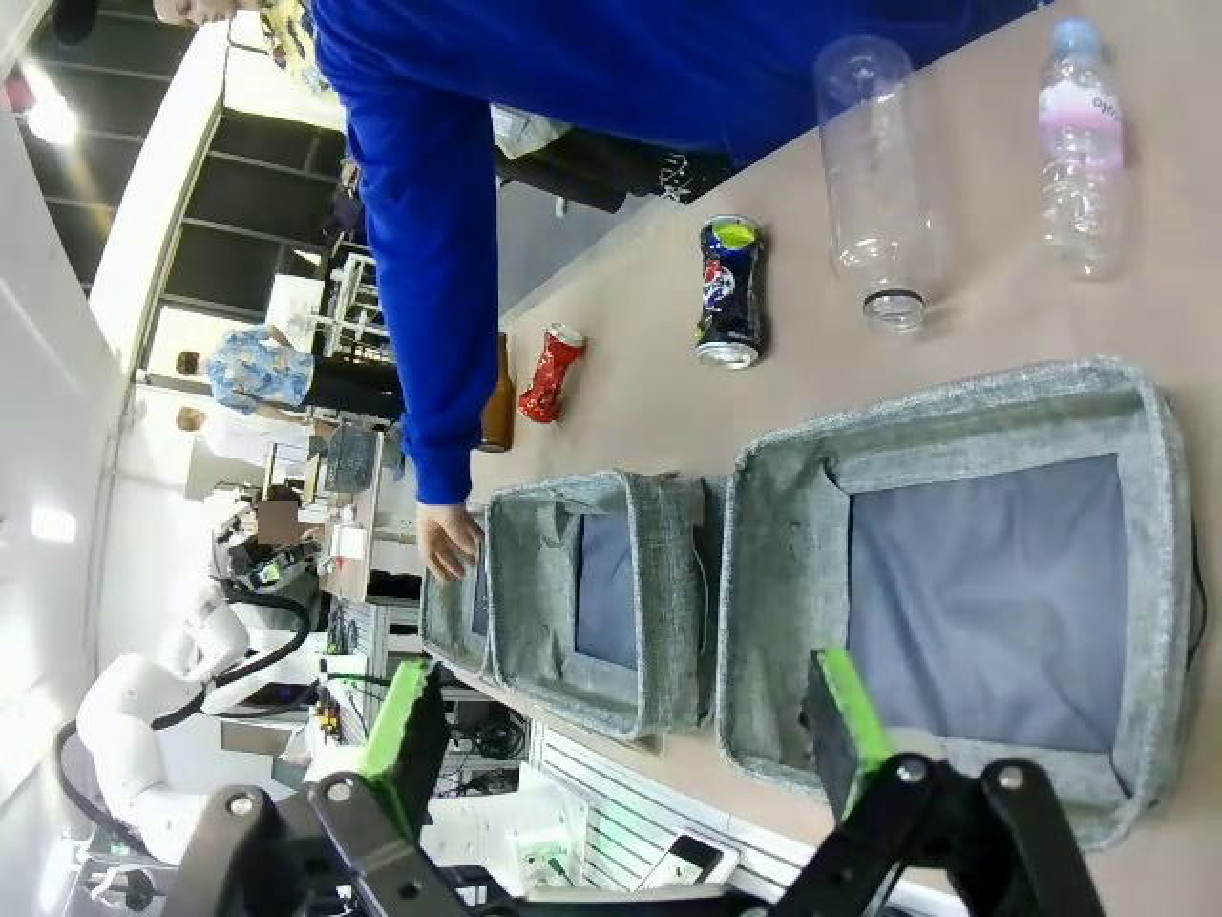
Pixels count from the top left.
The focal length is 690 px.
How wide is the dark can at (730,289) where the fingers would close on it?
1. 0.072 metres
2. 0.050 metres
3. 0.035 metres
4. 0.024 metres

2.

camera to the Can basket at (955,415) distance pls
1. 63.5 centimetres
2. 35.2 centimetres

2.

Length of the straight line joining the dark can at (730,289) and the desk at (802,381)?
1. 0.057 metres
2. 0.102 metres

2.

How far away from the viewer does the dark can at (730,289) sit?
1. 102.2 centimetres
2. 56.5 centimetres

2.

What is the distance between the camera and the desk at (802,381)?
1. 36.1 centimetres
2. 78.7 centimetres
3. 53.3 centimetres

3.

